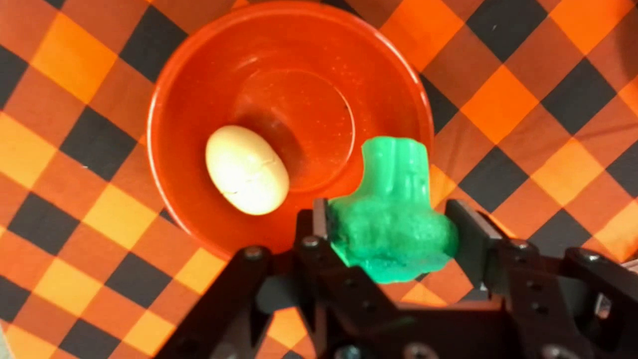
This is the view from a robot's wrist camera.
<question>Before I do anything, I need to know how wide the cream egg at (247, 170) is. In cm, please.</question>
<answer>roughly 4.4 cm</answer>
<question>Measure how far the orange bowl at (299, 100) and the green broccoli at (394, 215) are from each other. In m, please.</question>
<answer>roughly 0.141 m</answer>
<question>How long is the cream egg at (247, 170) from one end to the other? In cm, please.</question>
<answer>roughly 6.4 cm</answer>
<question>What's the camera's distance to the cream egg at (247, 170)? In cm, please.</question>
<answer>roughly 22.8 cm</answer>
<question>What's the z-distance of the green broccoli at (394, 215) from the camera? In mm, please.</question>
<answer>roughly 136 mm</answer>
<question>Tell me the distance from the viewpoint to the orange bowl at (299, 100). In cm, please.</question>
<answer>roughly 25.3 cm</answer>
